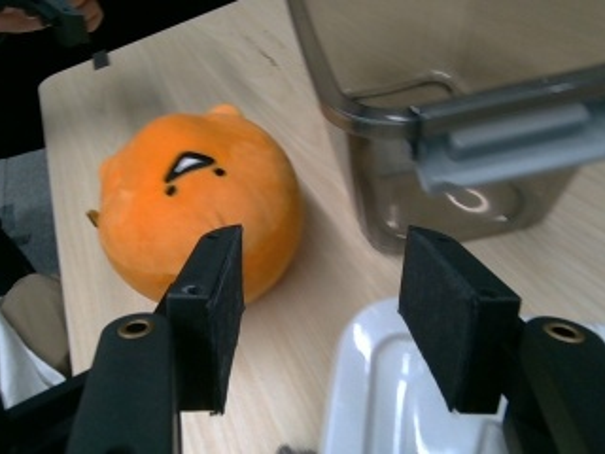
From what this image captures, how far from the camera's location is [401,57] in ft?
1.41

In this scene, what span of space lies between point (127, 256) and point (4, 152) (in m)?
1.38

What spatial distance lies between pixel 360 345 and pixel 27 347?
32.4cm

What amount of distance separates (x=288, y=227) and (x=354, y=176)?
0.05 meters

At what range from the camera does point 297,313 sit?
0.27 meters

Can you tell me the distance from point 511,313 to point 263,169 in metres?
0.17

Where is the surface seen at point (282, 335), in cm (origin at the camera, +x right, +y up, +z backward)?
(-1.3, -6.8, -25.6)

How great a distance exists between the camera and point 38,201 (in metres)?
1.42

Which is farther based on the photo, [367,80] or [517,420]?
[367,80]

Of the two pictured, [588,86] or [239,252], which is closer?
[239,252]

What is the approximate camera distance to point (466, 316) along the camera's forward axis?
73mm

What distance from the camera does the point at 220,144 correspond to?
0.23m

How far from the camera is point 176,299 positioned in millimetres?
69

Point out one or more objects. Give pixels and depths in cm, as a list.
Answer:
- plush (199,203): 20.3 cm

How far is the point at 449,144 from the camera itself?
181mm

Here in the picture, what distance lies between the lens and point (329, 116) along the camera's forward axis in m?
0.19

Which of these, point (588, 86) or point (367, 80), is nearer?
point (588, 86)

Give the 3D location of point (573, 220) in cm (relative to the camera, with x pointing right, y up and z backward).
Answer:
(17.8, 0.4, -27.8)
